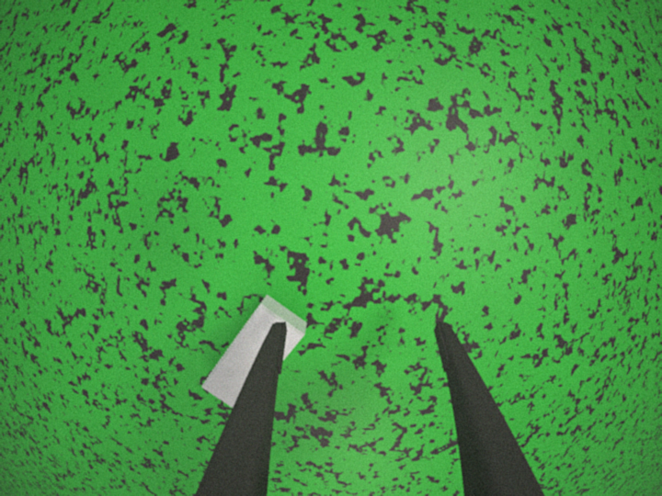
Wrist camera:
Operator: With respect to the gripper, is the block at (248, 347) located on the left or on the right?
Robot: For the block at (248, 347), it's left.
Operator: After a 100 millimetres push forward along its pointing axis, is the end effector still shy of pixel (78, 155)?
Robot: no
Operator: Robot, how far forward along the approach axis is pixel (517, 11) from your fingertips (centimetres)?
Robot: Looks like 9.5 centimetres.
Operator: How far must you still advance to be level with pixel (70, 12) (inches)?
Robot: Roughly 3.9 inches ahead of the tips.
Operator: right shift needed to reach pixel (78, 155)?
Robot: no
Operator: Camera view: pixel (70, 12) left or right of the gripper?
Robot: Left, I think.
